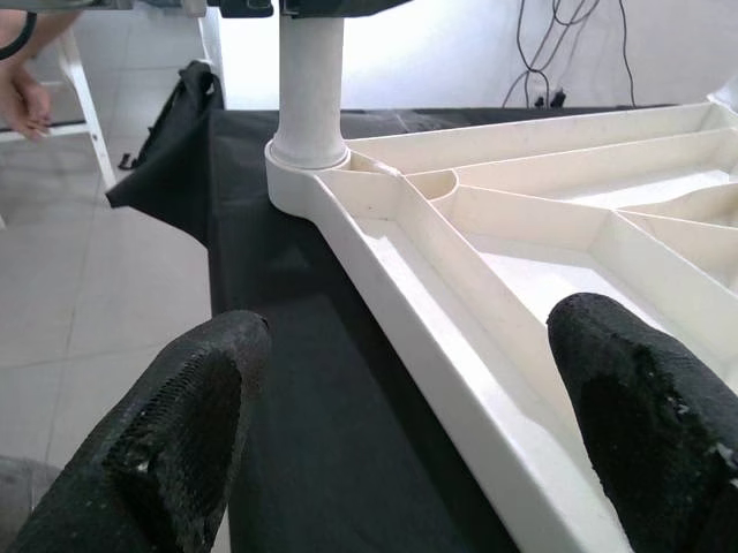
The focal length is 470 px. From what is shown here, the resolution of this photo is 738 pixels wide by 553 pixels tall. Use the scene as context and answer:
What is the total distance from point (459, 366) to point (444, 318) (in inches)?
1.32

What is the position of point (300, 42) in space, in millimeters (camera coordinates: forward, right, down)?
(261, -37, -126)

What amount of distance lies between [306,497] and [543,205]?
20.2 cm

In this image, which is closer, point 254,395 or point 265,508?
point 254,395

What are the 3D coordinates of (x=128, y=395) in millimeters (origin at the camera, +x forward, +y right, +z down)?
(68, -34, 18)

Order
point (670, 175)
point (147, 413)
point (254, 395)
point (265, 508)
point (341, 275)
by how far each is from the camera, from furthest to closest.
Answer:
1. point (670, 175)
2. point (341, 275)
3. point (265, 508)
4. point (254, 395)
5. point (147, 413)

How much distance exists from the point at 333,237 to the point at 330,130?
0.069 meters

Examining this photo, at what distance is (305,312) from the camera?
24.6cm

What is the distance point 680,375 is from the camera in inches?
2.60

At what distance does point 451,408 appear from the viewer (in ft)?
0.648

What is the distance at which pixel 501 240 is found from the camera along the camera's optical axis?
29.0 cm

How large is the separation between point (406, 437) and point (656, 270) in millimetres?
163

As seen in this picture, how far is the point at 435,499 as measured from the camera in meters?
0.181

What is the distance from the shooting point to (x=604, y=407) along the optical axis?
7.8cm

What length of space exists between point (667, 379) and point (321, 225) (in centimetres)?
24.2

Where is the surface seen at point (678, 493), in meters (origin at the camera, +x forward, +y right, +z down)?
(0.062, 0.041, 0.030)

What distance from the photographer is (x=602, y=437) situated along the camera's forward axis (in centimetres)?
7.8

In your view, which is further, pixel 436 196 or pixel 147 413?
pixel 436 196

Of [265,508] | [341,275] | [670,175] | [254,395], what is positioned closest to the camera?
[254,395]

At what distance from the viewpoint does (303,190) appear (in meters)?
0.296

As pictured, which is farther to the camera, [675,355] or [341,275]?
[341,275]

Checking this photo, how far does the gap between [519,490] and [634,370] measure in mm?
113

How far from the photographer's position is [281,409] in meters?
0.203
